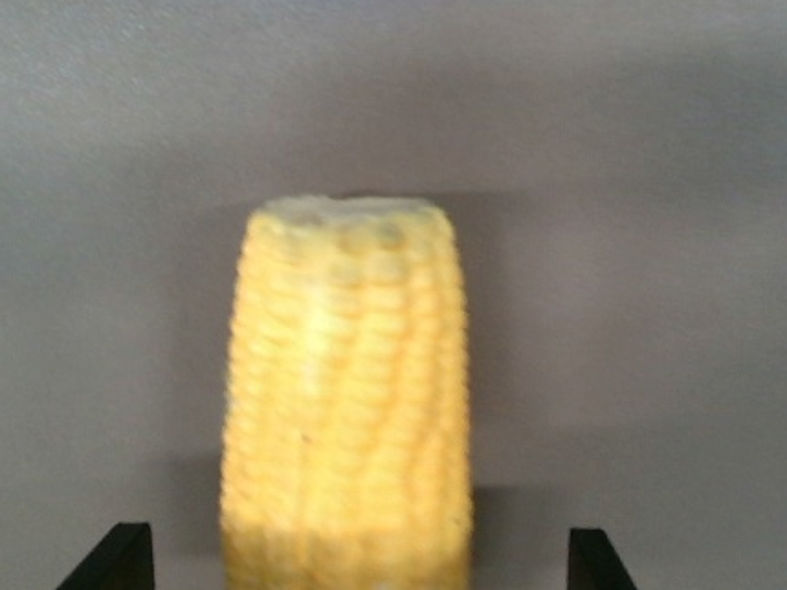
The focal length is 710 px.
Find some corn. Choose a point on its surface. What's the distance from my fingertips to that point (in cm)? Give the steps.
Where the fingertips would meet: at (367, 545), depth ≈ 16.4 cm
Corn: at (345, 462), depth ≈ 11.7 cm
Forward = object depth - fingertip depth = 11.7 - 16.4 = -4.7 cm
Right of the fingertips ≈ 0.0 cm
Down from the fingertips ≈ -3.1 cm
Distance = √(forward² + right² + down²) = √((-4.7)² + 0.0² + (-3.1)²) = 5.6 cm
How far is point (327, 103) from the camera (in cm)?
14.1
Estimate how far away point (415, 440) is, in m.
0.119
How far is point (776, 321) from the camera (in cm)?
15.1
